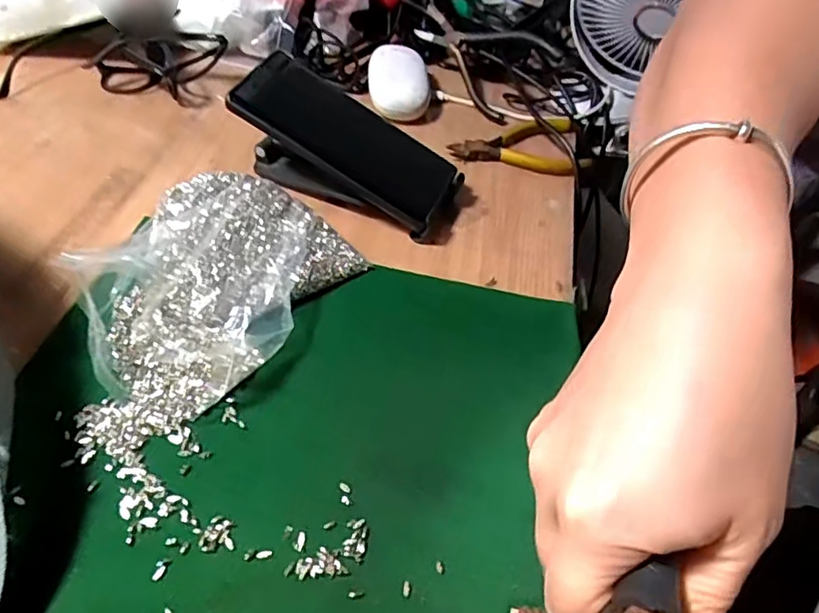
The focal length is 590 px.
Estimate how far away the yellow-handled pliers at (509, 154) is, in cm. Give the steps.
Opposite edges: (455, 157), (569, 158)
Physical size across the view ≈ 10.1 cm
Size in pixels = sqrt((569 - 455)^2 + (158 - 157)^2) = 114 px
Depth = focal length * physical size / size in pixels = 590 * 10.1 / 114 = 52.3 cm
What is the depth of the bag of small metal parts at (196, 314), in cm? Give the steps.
Opposite edges: (97, 379), (306, 205)
Physical size across the view ≈ 16.9 cm
Size in pixels = sqrt((306 - 97)^2 + (379 - 205)^2) = 272 px
Depth = focal length * physical size / size in pixels = 590 * 16.9 / 272 = 36.7 cm
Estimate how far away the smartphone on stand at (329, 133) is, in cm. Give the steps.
Opposite edges: (249, 73), (443, 208)
Physical size across the view ≈ 17.5 cm
Size in pixels = sqrt((443 - 249)^2 + (208 - 73)^2) = 236 px
Depth = focal length * physical size / size in pixels = 590 * 17.5 / 236 = 43.8 cm
